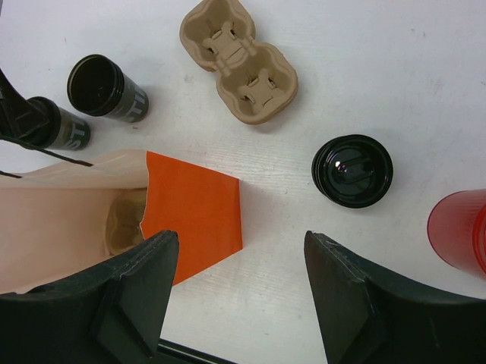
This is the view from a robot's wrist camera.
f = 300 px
Is the lidless black cup seen at x=100, y=90's center x pixel coordinate less than the round black plastic lid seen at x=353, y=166's?
Answer:
yes
Wiping the photo from its right edge toward its left edge, which gets reached sooner, the lidless black cup seen at x=100, y=90 or the red cup seen at x=456, y=227?
Answer:
the red cup
The arm nudges the round black plastic lid directly toward the red cup seen at x=456, y=227. In which image direction does the round black plastic lid move, right or left?
Answer:
right
